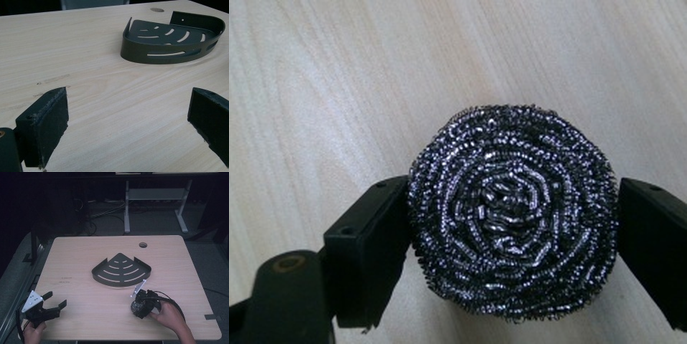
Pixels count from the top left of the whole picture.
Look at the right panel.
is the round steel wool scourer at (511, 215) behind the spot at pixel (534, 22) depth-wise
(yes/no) no
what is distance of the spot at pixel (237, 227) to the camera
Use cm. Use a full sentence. From where the picture was taken, the spot at pixel (237, 227) is about 12 cm away.
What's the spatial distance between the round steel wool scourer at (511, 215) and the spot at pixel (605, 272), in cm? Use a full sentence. Measured point to point, the round steel wool scourer at (511, 215) and the spot at pixel (605, 272) are 3 cm apart.
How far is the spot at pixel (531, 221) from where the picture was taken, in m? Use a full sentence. The camera is separated from the spot at pixel (531, 221) by 0.08 m.
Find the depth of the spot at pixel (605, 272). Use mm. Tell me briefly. The depth of the spot at pixel (605, 272) is 77 mm.
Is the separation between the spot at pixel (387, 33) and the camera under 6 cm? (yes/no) no
